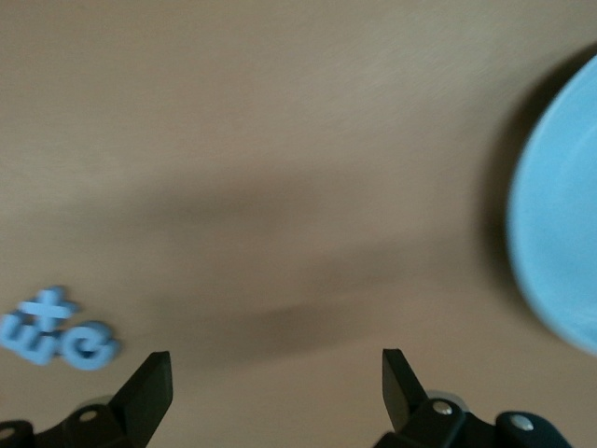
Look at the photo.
Question: If I drew a straight line from the surface at (242, 259) to the surface at (284, 201), how long would it be?
Answer: approximately 4.6 cm

Question: Find the real distance, not the image one, between the surface at (177, 104) and the surface at (27, 91).
Answer: approximately 8.6 cm

Question: The surface at (38, 131) is how far from the surface at (477, 252)?
Answer: approximately 27.4 cm

Question: How far from the camera would you say the surface at (38, 131) is?
Answer: approximately 21.0 cm

